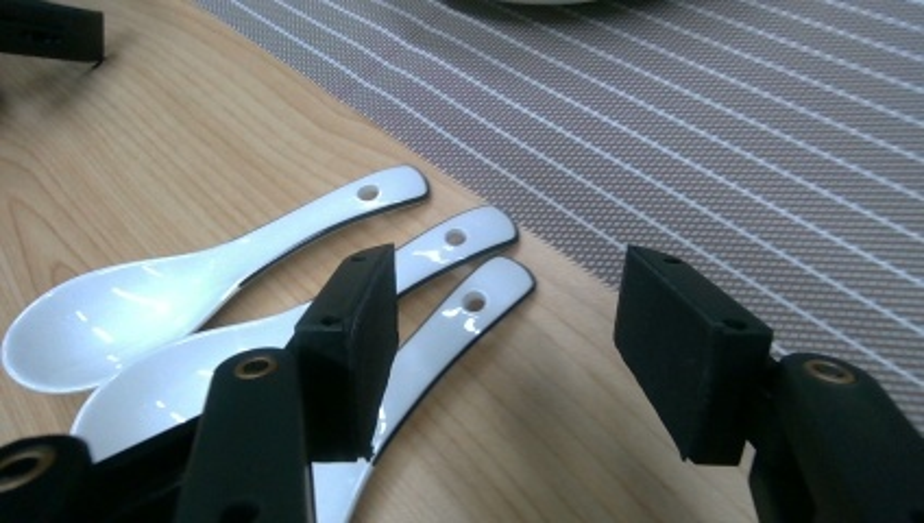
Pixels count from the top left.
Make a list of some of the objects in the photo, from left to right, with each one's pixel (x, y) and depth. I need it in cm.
- white ceramic spoon: [79, 334]; 14.7 cm
- white ceramic spoon: [168, 386]; 13.5 cm
- white ceramic spoon: [500, 284]; 14.1 cm
- gray striped placemat: [774, 149]; 15.1 cm

